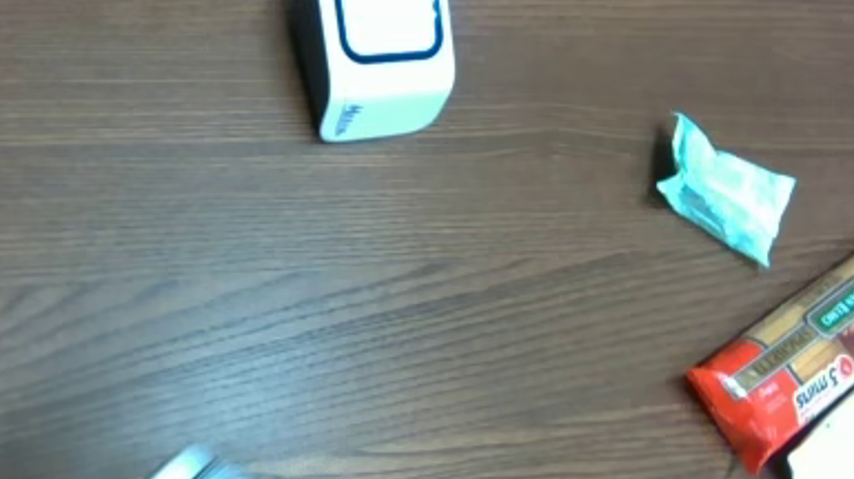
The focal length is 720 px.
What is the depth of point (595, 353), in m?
0.533
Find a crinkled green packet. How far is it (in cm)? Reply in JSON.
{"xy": [724, 191], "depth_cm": 56.8}
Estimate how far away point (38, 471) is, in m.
0.406
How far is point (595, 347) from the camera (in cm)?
53.4
